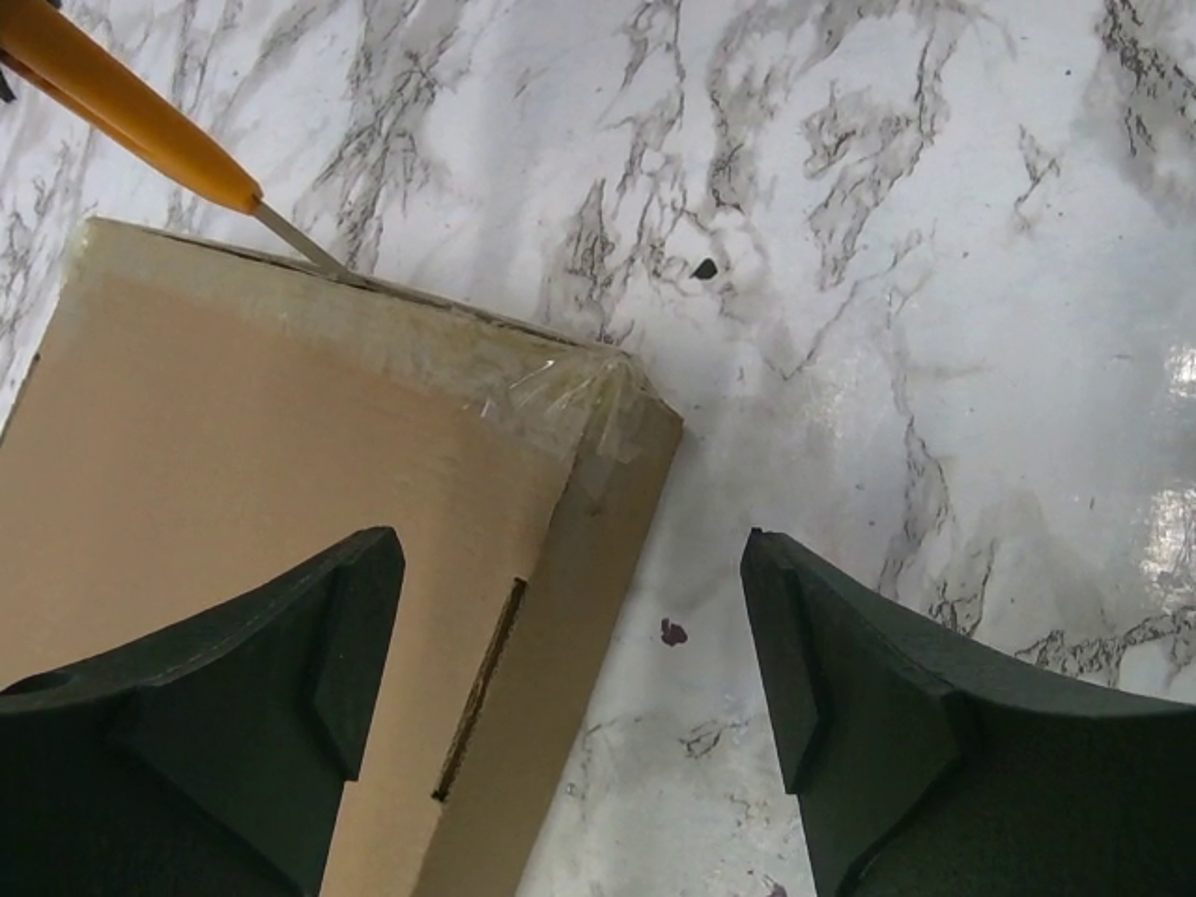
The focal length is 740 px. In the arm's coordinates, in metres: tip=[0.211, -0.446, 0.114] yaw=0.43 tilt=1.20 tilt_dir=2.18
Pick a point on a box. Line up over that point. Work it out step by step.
Box: at (230, 410)
Spot straight below the gripper: (704, 594)
Offset right in the image ≈ -0.142 m
Offset up in the image ≈ 0.061 m
Image right, in the arm's axes = (cos(yaw), sin(yaw)) = (cos(0.43), sin(0.43)) = (0.909, 0.417)
Image up, in the arm's axes = (-sin(yaw), cos(yaw)) = (-0.417, 0.909)
Move = offset right * image right + offset up * image up = -0.142 * (0.909, 0.417) + 0.061 * (-0.417, 0.909) = (-0.155, -0.004) m
New position = tip + move = (0.211, -0.446) + (-0.155, -0.004) = (0.056, -0.450) m
Length of the move = sqrt((-0.155)^2 + (-0.004)^2) = 0.155 m
Lined up already (within 0.02 m)? 0.155 >= 0.02, so no
